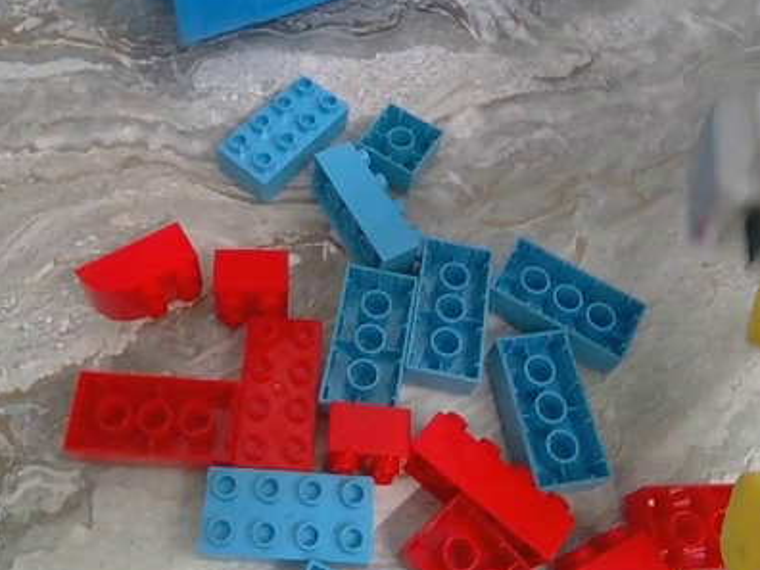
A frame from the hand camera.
If the arm must approach the light blue brick seen at (549, 427) from the side without crossing over the stud-up blue brick seen at (263, 154) in the image, should it come from the left or right? Answer in JSON. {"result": "right"}
Which way would a fan aimed from the light blue brick seen at (549, 427) at the stud-up blue brick seen at (263, 154) push the air, left or right as seen by the camera? Answer in JSON. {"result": "left"}
